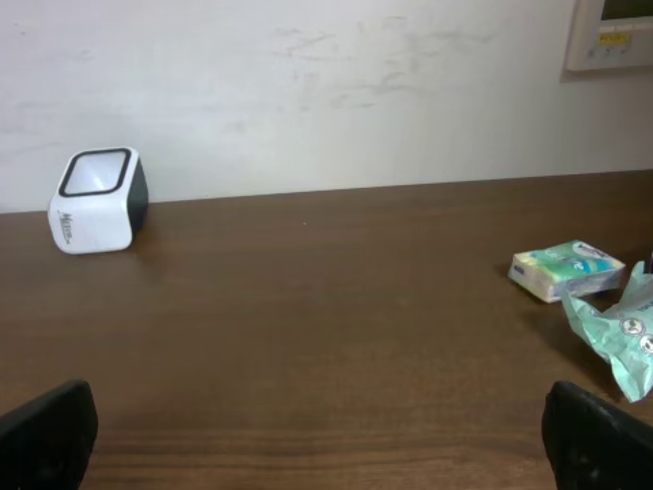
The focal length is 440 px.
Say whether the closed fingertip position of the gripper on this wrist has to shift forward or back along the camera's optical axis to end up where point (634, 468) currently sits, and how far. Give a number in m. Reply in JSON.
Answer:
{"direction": "back", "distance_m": 0.025}

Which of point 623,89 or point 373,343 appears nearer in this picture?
point 373,343

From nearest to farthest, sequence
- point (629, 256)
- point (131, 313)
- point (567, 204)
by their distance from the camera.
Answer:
point (131, 313)
point (629, 256)
point (567, 204)

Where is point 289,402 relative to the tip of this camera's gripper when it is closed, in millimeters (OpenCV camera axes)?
(-23, 75, 212)

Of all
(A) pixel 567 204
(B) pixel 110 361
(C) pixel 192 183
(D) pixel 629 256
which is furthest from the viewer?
(C) pixel 192 183

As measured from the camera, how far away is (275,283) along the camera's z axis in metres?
0.43

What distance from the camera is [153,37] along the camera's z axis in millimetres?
531

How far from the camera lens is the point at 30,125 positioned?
57.2cm

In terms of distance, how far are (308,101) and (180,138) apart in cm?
18.0

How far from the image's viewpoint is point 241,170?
2.030 ft

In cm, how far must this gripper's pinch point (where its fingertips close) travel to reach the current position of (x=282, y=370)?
24.8

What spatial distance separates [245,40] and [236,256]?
272 mm

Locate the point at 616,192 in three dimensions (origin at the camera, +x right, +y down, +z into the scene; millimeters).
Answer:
(374, -68, 576)

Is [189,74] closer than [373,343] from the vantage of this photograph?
No

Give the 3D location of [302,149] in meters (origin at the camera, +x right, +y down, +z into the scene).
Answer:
(-0.033, -0.132, 0.609)

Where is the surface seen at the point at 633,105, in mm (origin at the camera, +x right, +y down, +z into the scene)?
(415, -189, 604)

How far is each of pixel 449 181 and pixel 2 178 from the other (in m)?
0.64

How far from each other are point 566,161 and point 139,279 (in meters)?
0.59

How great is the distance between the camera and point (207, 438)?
28.3 cm

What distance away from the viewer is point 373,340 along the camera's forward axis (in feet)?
1.17

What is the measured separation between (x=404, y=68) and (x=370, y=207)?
7.20 inches

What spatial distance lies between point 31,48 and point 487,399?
2.066ft

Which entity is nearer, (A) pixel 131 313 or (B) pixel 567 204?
(A) pixel 131 313

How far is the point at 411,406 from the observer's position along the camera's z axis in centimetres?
29.9

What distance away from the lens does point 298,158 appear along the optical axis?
0.61 metres

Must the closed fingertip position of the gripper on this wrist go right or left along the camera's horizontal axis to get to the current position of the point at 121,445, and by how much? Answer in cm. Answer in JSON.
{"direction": "left", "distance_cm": 13.0}

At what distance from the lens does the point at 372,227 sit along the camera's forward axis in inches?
20.67
